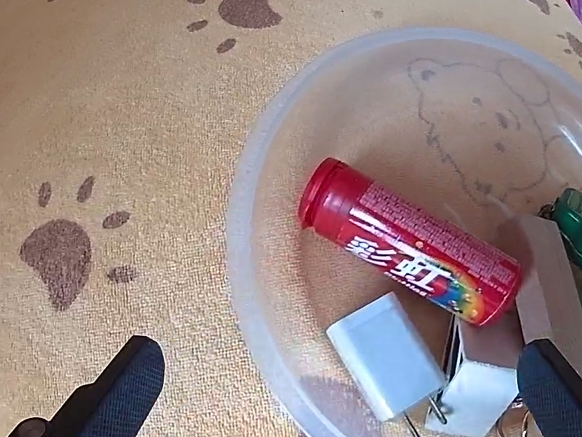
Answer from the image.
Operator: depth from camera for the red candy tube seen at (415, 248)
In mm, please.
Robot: 151 mm
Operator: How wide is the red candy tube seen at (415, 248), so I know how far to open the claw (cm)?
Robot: 2.9 cm
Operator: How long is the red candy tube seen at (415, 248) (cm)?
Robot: 9.0 cm
